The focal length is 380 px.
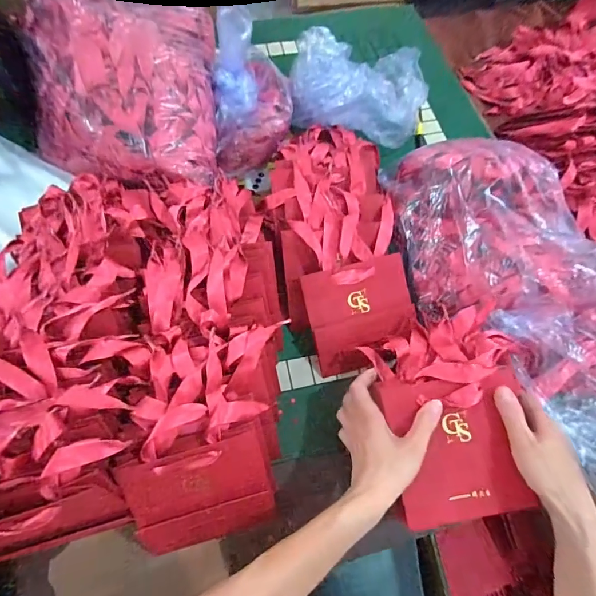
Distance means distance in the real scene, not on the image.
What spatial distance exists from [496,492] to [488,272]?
0.244 meters

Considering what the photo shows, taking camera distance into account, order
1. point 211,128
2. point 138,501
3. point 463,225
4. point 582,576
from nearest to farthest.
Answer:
point 582,576 → point 138,501 → point 463,225 → point 211,128

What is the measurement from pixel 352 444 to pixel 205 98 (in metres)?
0.508

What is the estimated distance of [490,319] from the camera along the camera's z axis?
1.470ft

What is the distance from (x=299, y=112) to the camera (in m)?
0.637

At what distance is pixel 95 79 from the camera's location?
0.487 metres

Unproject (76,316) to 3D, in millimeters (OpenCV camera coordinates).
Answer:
(-221, 19, 376)

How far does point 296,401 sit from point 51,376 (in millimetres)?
275

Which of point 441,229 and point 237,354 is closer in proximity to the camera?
point 237,354

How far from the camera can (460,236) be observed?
0.476 metres

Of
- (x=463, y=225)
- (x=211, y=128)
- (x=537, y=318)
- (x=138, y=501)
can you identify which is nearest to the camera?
(x=138, y=501)

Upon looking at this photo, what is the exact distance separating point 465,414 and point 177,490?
0.312 metres

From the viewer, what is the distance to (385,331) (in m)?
0.496

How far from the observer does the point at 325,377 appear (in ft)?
1.639

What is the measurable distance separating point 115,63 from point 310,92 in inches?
11.29

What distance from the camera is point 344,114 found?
0.596 metres

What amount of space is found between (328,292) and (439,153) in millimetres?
242

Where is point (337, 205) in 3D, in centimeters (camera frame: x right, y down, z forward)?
(5.4, -12.6, 51.0)

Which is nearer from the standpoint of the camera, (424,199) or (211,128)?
(424,199)

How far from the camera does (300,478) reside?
45.2 centimetres

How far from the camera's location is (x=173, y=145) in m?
0.503

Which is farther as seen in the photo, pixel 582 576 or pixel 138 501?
pixel 138 501

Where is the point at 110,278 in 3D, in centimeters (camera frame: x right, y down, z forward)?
(-20.5, -2.1, 41.3)
